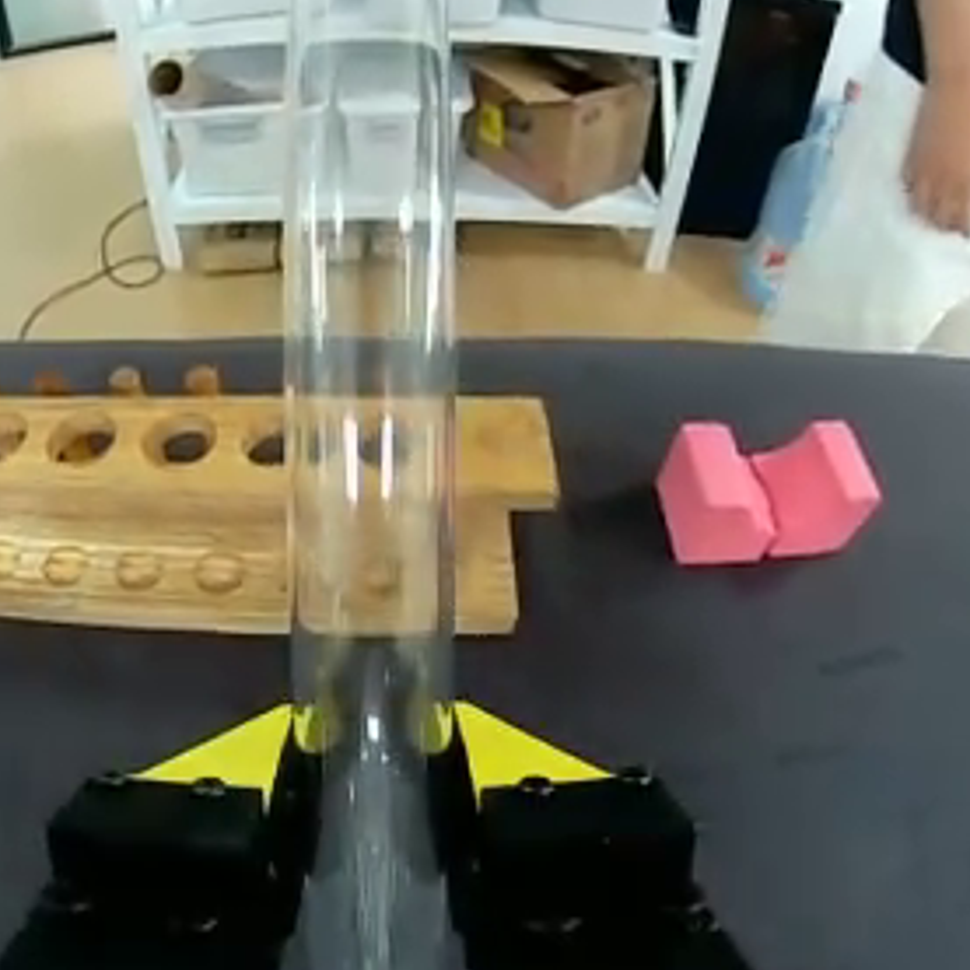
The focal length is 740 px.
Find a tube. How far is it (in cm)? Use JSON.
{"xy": [365, 50], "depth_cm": 9.0}
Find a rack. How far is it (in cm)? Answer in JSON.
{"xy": [141, 5], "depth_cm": 120.4}
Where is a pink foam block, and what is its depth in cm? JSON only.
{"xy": [817, 477], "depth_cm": 26.4}
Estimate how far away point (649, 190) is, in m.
1.606
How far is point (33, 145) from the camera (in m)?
2.150
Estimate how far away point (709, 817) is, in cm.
21.1
